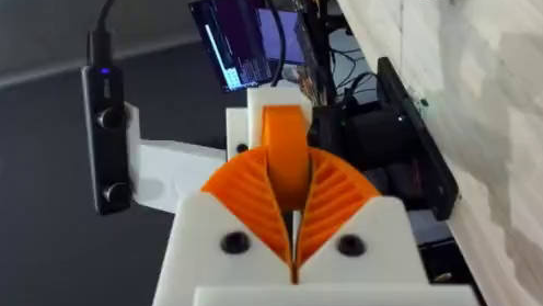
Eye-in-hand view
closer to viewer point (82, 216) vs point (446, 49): point (446, 49)
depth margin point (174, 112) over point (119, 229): 75 cm
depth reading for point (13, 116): 344 cm
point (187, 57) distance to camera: 374 cm
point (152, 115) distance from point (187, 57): 75 cm
